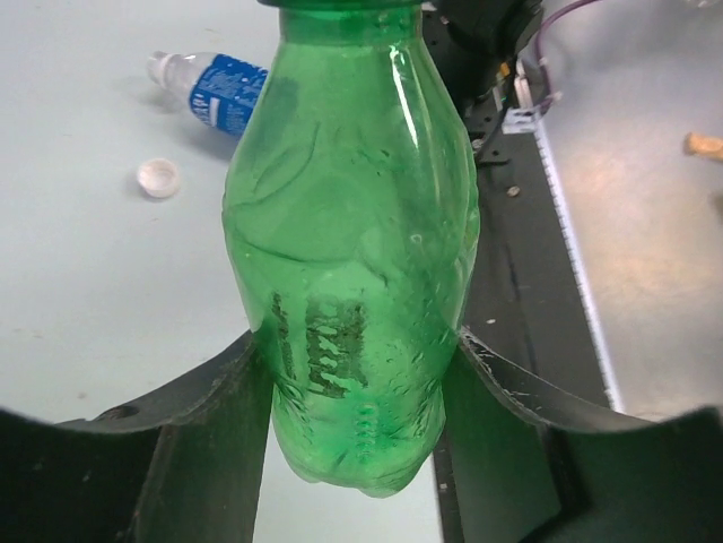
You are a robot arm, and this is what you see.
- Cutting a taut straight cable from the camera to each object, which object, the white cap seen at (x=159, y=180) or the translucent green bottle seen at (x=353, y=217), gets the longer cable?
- the white cap
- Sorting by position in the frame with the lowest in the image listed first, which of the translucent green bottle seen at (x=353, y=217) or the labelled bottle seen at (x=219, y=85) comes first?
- the translucent green bottle
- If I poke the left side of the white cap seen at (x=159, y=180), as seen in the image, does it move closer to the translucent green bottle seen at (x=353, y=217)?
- yes
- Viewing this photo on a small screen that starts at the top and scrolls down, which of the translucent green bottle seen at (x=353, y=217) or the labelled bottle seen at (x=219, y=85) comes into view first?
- the labelled bottle
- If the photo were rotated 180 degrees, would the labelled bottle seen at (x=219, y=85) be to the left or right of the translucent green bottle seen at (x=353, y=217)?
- right
